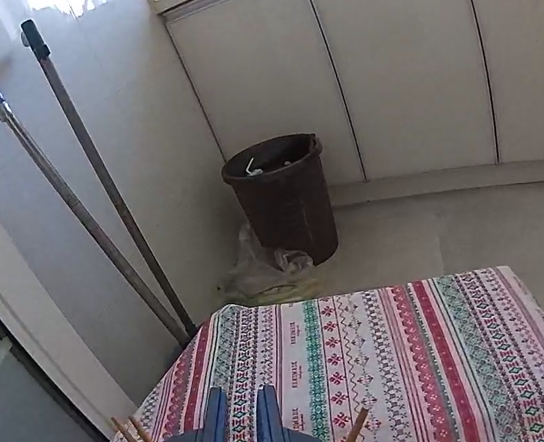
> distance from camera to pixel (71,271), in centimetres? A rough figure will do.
It's 63 cm away.
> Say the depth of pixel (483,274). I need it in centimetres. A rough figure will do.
That's 51 cm.
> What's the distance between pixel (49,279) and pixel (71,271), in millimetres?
~53 mm
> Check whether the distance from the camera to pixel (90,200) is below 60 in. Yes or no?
yes
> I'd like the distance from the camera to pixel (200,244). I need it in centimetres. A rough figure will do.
It's roughly 106 cm from the lens.
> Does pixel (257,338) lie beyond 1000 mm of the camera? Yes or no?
no
